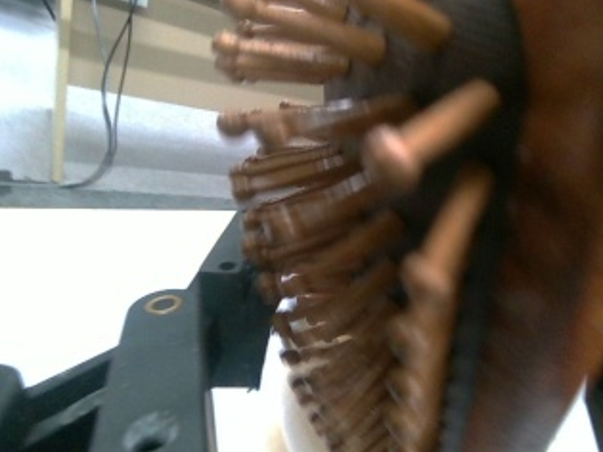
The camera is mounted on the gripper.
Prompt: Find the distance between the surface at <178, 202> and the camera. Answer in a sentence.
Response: The surface at <178, 202> sits 150.6 cm from the camera.

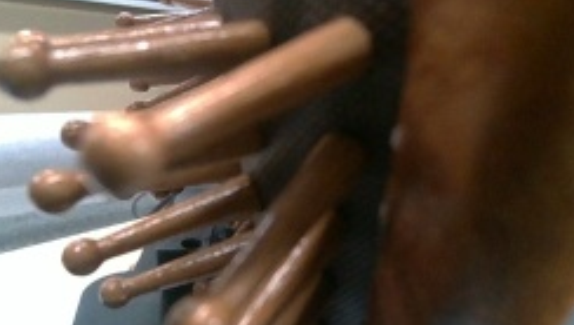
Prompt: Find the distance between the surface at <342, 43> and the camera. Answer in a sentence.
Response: The surface at <342, 43> sits 5.0 cm from the camera.

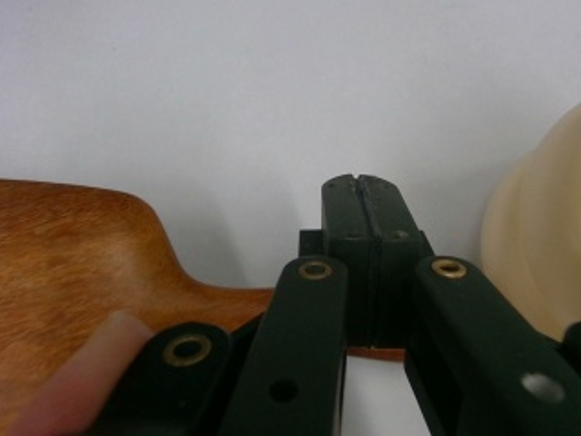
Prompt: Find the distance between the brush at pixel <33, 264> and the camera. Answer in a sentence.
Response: The brush at pixel <33, 264> sits 12.6 cm from the camera.

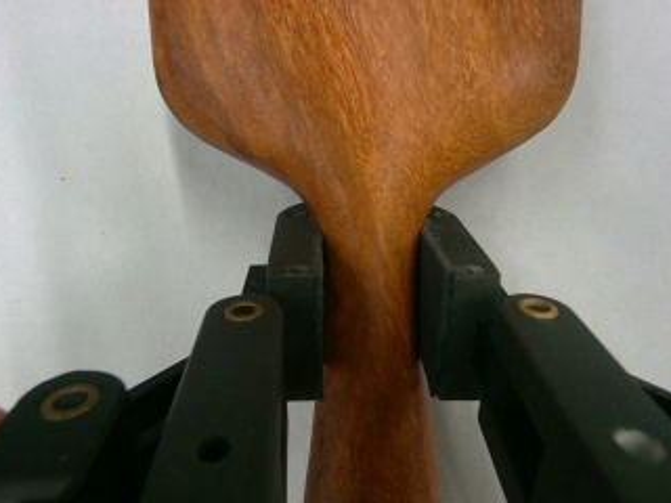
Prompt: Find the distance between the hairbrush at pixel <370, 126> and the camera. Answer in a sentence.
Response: The hairbrush at pixel <370, 126> sits 8.6 cm from the camera.

